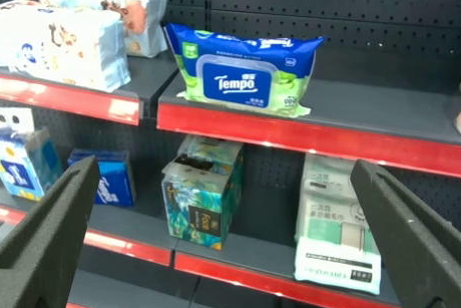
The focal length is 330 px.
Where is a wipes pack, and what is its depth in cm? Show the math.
Location: (245, 67)
Edges: (178, 65), (310, 77)
Size in the image = sqrt((310 - 178)**2 + (77 - 65)**2) = 133 px
Real size ~ 18.2 cm
Distance = focal length * real size / size in the image = 330 * 18.2 / 133 = 45.2 cm
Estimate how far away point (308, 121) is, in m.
0.468
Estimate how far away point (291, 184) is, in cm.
91.0
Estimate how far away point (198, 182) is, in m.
0.663
